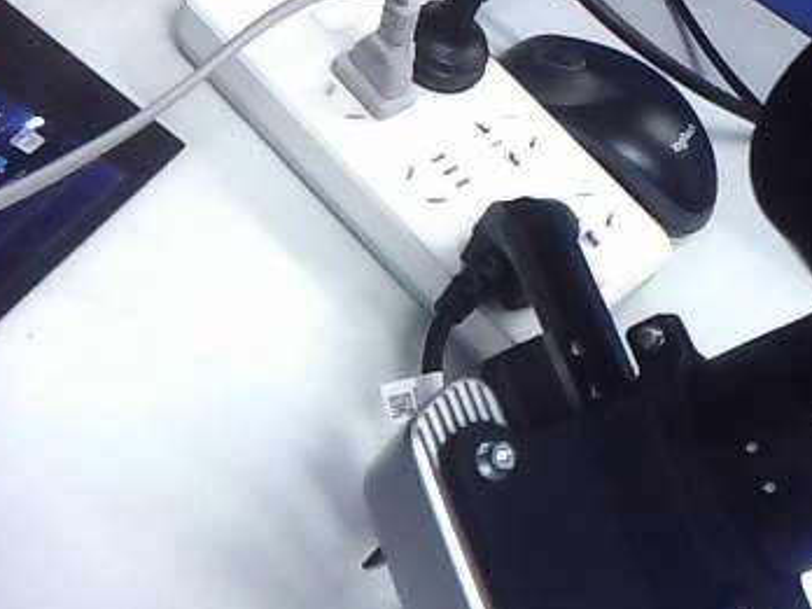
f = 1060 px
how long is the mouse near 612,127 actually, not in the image 9.8 centimetres
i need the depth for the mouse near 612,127 42.1 centimetres
